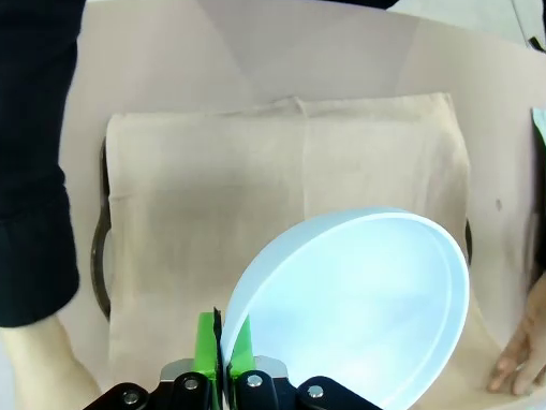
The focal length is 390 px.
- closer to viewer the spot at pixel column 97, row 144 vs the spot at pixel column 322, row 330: spot at pixel column 322, row 330
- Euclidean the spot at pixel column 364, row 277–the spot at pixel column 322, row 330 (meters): 0.030
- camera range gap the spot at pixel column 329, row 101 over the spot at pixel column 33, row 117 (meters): 0.249
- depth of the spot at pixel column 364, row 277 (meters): 0.160
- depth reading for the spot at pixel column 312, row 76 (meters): 0.414
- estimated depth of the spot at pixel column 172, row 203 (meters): 0.387
